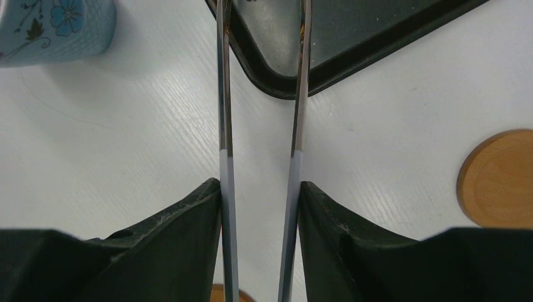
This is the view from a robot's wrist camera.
Q: Sorting detections by x ascending, would the black tray at column 363, row 28 come after or before an object sitting exactly at the image centre?
A: after
Q: If this photo were flipped top-to-bottom, on which side would the black tray at column 363, row 28 appear, left or right?
A: right
